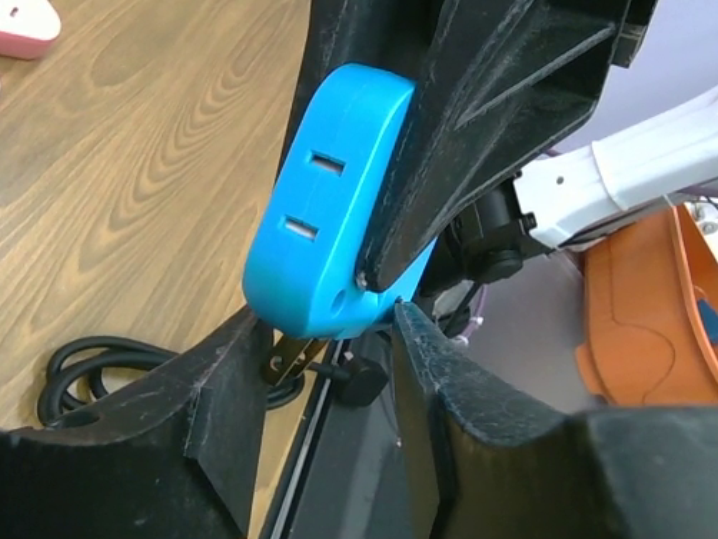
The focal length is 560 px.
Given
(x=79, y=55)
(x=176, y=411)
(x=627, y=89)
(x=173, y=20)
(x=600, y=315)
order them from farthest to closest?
(x=600, y=315)
(x=627, y=89)
(x=173, y=20)
(x=79, y=55)
(x=176, y=411)

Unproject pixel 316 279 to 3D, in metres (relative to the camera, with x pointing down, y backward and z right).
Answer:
(0.002, -0.100, -0.008)

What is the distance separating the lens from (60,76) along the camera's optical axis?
362mm

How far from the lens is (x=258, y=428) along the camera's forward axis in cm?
12.6

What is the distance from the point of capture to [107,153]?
1.213 ft

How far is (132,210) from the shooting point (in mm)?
369

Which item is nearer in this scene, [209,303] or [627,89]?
[209,303]

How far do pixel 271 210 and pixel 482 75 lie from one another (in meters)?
0.05

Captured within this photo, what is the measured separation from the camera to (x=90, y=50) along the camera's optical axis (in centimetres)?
38.6

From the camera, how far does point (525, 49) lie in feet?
0.39

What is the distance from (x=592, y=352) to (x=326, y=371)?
1.679 feet

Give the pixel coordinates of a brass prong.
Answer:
(296, 358)

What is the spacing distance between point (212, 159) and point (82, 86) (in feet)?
0.34

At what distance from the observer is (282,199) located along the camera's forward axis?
10.0 cm

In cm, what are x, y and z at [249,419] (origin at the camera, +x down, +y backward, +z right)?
(3.1, -11.6, -2.3)

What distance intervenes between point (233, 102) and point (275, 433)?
0.902 feet

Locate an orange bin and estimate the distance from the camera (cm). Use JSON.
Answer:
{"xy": [648, 312], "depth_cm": 75.6}

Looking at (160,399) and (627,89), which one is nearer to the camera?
(160,399)

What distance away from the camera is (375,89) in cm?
10.1
